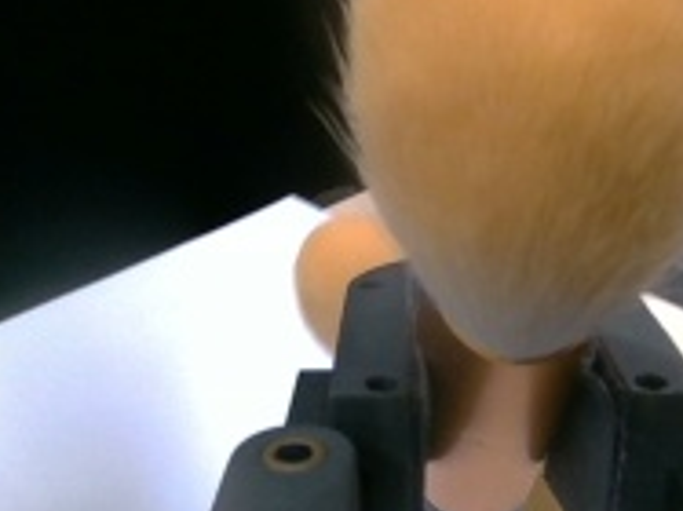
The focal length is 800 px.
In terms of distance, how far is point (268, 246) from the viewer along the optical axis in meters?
0.601

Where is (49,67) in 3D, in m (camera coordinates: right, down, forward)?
(-0.288, -0.187, 0.822)

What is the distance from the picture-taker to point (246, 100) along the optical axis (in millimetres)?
943

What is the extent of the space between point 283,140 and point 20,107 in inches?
11.72

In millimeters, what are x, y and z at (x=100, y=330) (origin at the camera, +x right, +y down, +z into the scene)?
(-157, 50, 537)

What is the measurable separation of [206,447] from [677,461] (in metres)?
0.377

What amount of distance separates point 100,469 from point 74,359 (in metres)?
0.111

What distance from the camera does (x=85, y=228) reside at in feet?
2.895

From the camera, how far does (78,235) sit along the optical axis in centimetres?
88.0

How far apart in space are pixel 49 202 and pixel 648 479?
2.803ft

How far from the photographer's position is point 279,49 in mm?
945

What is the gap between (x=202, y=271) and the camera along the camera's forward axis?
58.4 centimetres

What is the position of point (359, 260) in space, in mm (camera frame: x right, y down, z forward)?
(6, 2, 227)

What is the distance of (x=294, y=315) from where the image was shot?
517 mm

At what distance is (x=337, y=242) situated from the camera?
0.766ft

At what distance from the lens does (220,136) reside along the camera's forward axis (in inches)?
37.00
